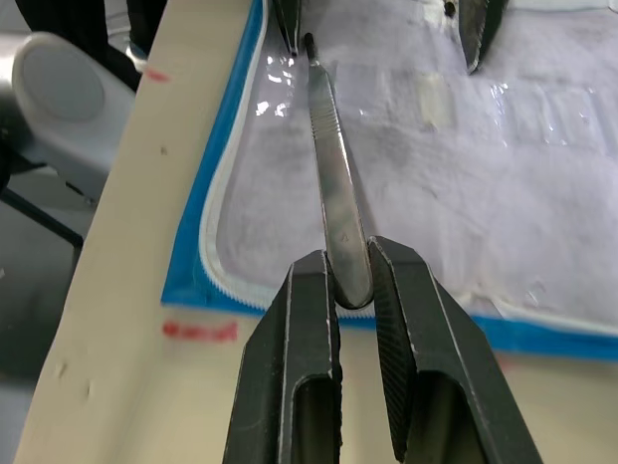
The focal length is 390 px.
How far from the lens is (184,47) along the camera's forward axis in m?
0.160

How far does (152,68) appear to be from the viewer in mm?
154

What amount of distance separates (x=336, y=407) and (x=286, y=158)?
92mm

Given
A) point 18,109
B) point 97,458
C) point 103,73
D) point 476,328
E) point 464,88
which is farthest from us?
point 103,73

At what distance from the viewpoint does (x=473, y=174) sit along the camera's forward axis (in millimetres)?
143

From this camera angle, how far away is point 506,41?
6.71 inches

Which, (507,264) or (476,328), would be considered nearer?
(476,328)

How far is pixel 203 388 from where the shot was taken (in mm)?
107

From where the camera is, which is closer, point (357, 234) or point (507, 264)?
point (357, 234)

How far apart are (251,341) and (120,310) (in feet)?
0.211

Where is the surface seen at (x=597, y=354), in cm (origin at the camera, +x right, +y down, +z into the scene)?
(8.7, 3.7, 11.6)

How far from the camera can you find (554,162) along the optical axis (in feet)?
0.487

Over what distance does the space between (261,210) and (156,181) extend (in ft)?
0.124

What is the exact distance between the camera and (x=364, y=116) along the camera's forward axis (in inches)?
5.82

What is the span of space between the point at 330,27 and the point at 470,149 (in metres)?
0.079

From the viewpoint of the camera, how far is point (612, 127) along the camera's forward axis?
0.510 ft

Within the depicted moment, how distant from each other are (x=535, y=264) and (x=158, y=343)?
122 mm

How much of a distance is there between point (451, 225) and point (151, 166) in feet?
0.344

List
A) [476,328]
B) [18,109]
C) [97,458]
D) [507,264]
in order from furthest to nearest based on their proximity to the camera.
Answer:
[18,109], [507,264], [97,458], [476,328]

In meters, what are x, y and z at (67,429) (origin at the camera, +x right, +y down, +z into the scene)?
(-0.063, 0.051, 0.101)

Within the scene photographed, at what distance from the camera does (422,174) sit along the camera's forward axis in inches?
5.52

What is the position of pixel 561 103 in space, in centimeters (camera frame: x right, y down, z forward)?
(10.5, -5.3, 16.0)

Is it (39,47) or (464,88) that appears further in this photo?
(39,47)
